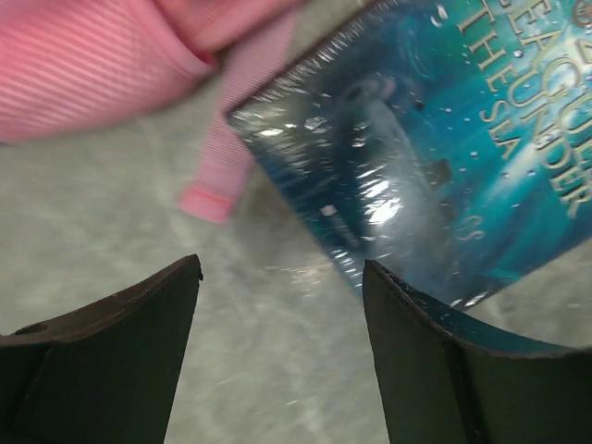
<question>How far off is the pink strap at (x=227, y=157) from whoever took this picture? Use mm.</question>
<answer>193</answer>
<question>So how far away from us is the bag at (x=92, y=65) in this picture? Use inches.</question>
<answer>5.2</answer>
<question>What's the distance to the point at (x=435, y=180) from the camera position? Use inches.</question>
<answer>6.6</answer>
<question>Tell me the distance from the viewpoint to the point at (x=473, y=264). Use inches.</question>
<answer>7.1</answer>
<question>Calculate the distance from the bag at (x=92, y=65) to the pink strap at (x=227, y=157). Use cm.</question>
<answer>7.5</answer>
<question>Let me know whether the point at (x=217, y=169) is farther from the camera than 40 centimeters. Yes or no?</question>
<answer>No.</answer>
